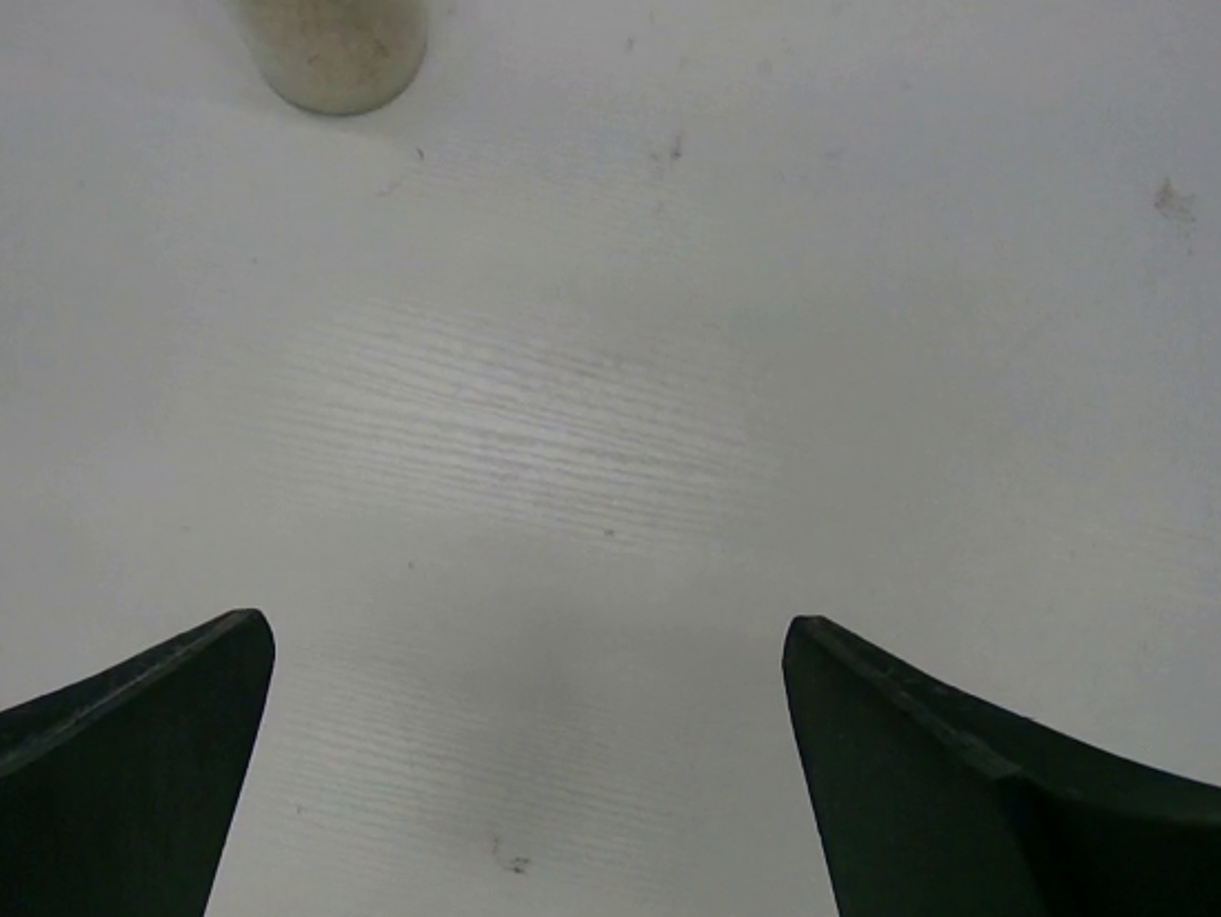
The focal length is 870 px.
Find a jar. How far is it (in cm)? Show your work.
Pixel: (338, 49)
Opposite edges: (251, 49), (425, 49)
Span in the image = 425 − 251 = 174 px
Actual span ≈ 6.1 cm
Distance = focal length × actual span ÷ span in the image = 870 × 6.1 ÷ 174 = 30.5 cm
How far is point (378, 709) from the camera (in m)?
0.32
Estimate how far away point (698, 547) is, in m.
0.33
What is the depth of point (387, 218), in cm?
32.1
